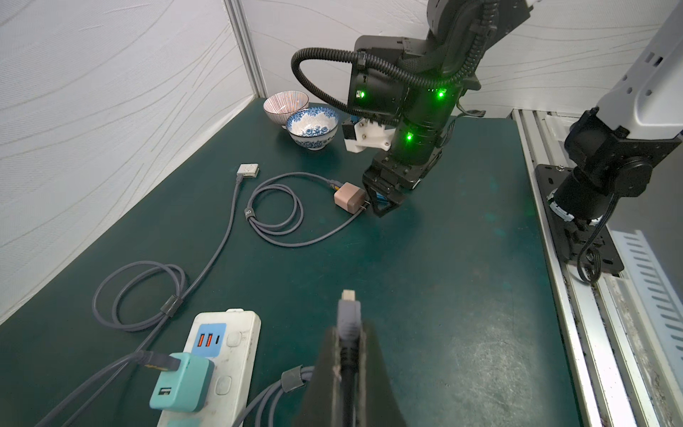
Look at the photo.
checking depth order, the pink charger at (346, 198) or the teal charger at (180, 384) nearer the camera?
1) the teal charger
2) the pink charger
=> 1
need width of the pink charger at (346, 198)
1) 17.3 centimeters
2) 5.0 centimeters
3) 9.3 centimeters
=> 2
